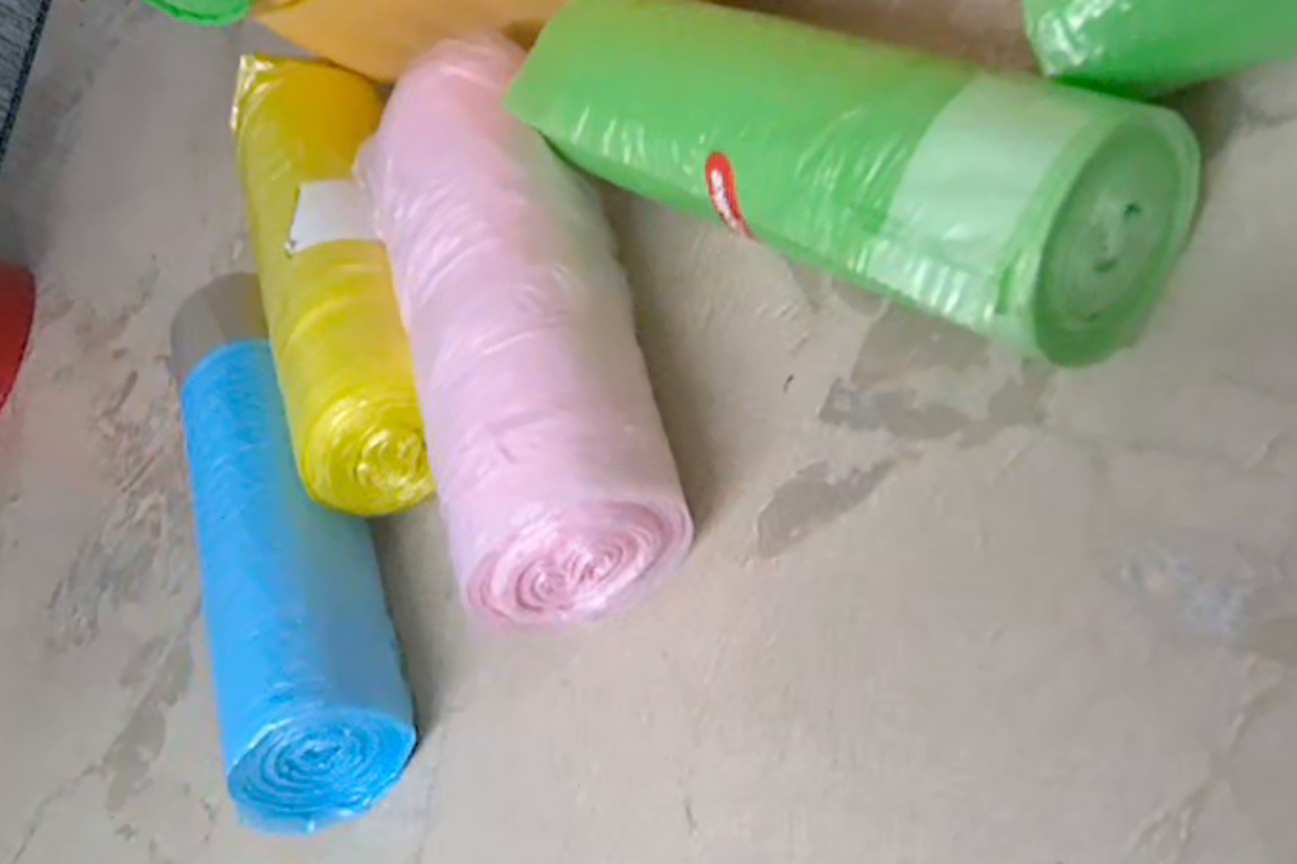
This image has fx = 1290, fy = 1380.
If a printed copy of the photo were rotated by 180 degrees once, where would the blue roll located at column 306, row 645 be, right or left?
right
If the aim is to nudge the blue roll located at column 306, row 645 so it ends up further from the green roll located at column 979, row 191, should the gripper contact the blue roll located at column 306, row 645 on its left or right side from the camera's perspective?
right
To keep the green roll located at column 979, row 191 in the shot while discarding one half, right or left, which half goes?
left
In a coordinate system for this image where y increases upward, would the blue roll located at column 306, row 645 get a higher y value than the green roll located at column 979, row 191?
no
